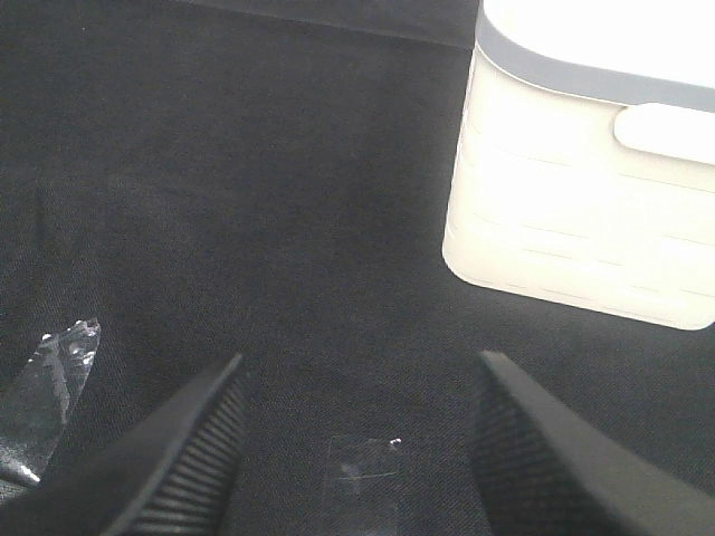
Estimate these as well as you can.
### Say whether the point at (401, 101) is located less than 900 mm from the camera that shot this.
Yes

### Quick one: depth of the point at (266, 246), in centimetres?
About 45.1 cm

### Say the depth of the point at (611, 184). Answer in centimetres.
About 33.1 cm

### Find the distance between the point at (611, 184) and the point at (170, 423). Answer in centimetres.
About 30.9 cm

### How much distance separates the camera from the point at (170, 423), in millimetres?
About 87 mm

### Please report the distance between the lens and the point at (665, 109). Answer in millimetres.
About 284 mm

